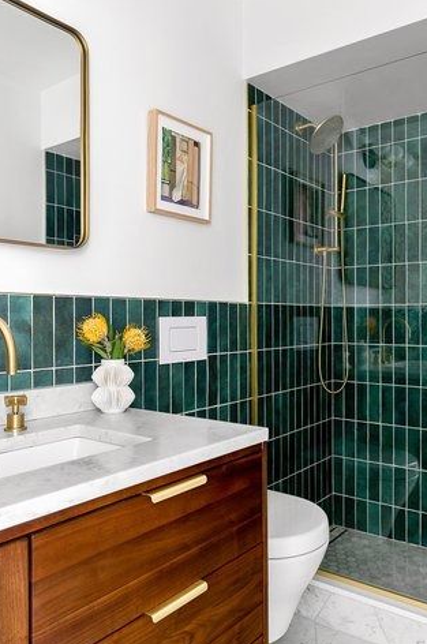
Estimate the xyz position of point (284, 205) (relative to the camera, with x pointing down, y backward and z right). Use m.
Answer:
(-0.51, -2.36, 0.31)

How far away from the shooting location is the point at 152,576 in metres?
1.03

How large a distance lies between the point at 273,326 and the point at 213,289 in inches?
14.7

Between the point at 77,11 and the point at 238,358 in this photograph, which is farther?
the point at 238,358

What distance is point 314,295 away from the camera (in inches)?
92.3

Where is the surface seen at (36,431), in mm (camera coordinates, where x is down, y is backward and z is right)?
(265, -1341, -429)

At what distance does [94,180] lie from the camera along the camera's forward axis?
1.67 m

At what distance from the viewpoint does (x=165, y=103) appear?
1.93 m

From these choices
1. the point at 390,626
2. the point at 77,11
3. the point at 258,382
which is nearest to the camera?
the point at 77,11

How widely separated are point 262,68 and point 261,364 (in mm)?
1245

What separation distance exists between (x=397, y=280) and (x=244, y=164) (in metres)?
0.81

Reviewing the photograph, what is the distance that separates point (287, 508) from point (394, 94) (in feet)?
5.23

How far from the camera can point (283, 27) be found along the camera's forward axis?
2.21 meters

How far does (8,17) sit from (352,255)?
1.46 meters

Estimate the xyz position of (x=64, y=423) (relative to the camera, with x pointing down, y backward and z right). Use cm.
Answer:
(26, -143, -38)

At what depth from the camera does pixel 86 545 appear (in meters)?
0.91

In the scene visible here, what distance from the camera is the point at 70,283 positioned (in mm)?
1597

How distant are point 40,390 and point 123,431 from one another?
0.32m

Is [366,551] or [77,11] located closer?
[77,11]

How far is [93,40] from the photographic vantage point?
166 centimetres

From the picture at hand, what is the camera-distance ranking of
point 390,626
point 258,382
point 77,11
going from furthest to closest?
1. point 258,382
2. point 390,626
3. point 77,11

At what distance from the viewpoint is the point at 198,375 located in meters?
2.06

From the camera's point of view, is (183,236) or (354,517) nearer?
(183,236)
